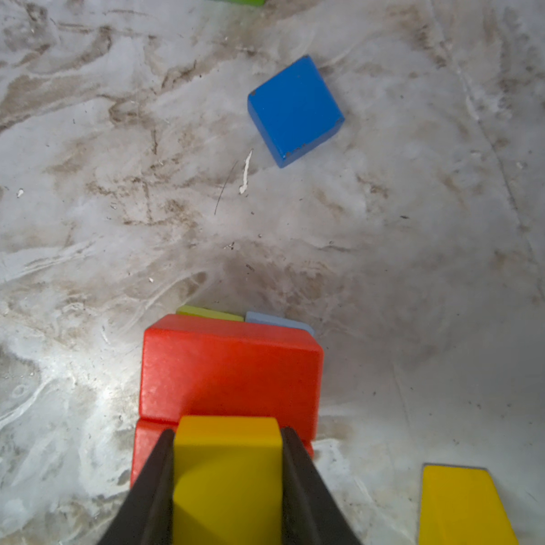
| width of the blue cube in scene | 3.2 centimeters |
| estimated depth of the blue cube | 12.6 centimeters |
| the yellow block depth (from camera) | 13.0 centimeters |
